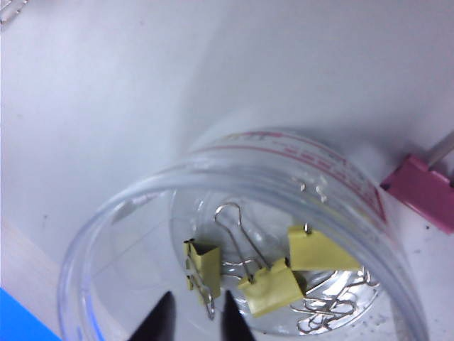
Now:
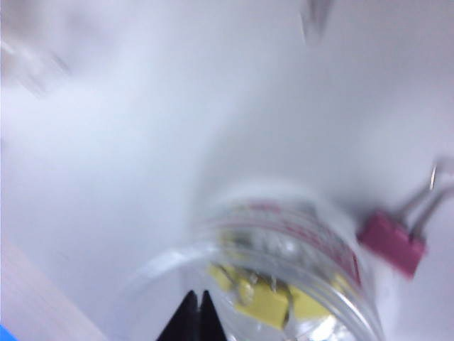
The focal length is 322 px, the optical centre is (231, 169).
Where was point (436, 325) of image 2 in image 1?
out of view
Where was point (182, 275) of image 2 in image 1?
[176, 234]
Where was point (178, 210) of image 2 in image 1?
[166, 160]
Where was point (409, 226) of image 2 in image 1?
[449, 170]
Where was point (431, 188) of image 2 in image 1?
out of view
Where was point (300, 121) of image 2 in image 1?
[310, 37]
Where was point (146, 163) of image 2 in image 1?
[126, 104]
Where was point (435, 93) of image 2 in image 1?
out of view
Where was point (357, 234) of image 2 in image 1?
[382, 180]
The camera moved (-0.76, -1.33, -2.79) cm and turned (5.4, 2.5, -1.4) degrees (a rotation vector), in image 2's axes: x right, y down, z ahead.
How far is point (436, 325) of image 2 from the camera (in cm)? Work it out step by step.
Match in image 1: out of view, so can't triangulate
Estimated depth ≈ 15.0 cm
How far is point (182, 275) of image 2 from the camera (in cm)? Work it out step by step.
Match in image 1: (176, 234)
Lens distortion: small
Without the rotation = (176, 234) rotated by (-5.4, -2.5, 1.4) degrees = (158, 265)
Parallax in x = 158 − 182 = -24 px
Pixels from centre = 158 − 231 = -73 px
Depth = (focal length × move right − pixels from centre × move ahead) ÷ parallax = (322 × (-0.76) − (-73) × (-2.79)) ÷ (-24) = (-244.72 − 203.67) ÷ (-24) = -448.39 ÷ (-24) = 18.7 cm
